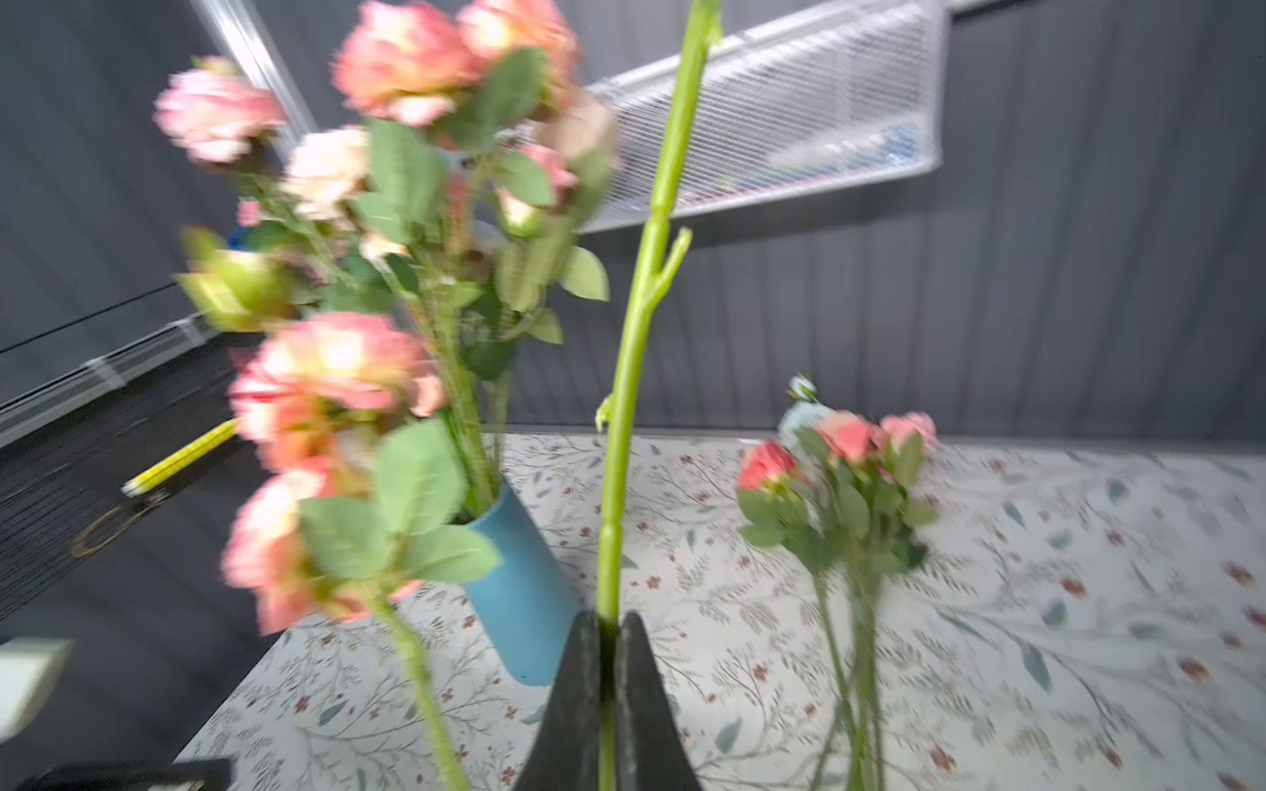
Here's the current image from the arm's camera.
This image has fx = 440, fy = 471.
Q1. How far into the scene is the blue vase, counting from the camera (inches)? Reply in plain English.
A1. The blue vase appears at a camera distance of 16.0 in.

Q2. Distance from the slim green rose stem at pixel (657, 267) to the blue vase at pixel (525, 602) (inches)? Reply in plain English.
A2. The blue vase at pixel (525, 602) and the slim green rose stem at pixel (657, 267) are 15.5 in apart.

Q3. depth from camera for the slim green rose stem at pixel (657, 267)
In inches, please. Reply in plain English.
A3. The scene depth at the slim green rose stem at pixel (657, 267) is 3.4 in.

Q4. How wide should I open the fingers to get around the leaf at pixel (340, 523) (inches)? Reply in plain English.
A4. Measured across, the leaf at pixel (340, 523) comes to 1.3 in.

